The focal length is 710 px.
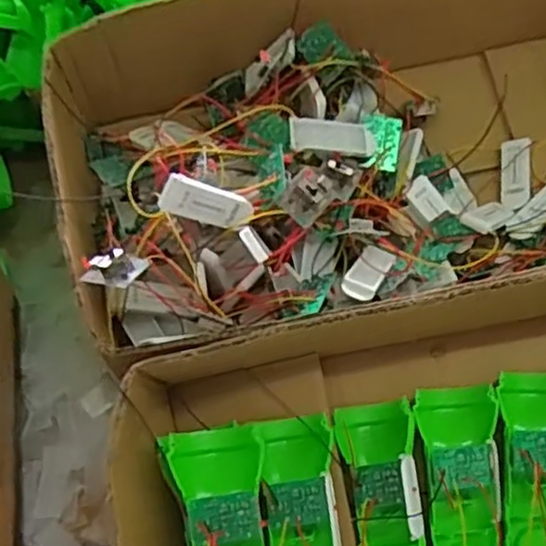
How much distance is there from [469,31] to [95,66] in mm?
264

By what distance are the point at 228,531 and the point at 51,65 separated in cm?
31.7

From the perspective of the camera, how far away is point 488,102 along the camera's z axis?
553mm

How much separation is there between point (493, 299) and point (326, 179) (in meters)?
0.131

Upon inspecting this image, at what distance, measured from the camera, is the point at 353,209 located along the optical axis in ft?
1.533

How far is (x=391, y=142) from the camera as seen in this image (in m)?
0.494

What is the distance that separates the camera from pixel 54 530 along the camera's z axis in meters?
0.444

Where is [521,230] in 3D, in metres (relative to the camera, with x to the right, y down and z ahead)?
(0.172, -0.028, 0.487)

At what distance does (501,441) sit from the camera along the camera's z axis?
0.416m

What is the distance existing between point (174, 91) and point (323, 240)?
178mm

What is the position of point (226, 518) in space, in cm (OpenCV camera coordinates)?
(-2.6, 13.4, 37.6)

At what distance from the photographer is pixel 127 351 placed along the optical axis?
0.426 m

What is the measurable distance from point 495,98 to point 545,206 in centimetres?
10.5

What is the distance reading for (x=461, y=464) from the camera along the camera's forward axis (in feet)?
1.334

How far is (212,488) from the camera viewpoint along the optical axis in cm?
39.3

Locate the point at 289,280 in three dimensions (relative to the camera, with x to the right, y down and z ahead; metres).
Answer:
(0.012, 0.007, 0.443)

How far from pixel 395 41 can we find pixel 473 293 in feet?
0.791

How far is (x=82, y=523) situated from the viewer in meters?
0.454
